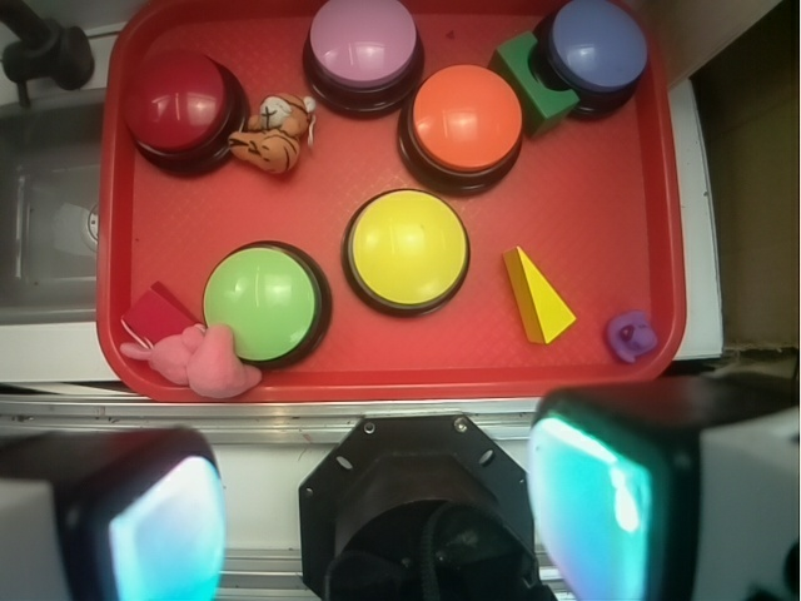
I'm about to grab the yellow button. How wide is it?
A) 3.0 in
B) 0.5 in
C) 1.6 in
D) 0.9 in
A
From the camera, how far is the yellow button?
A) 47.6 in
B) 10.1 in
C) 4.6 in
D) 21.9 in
B
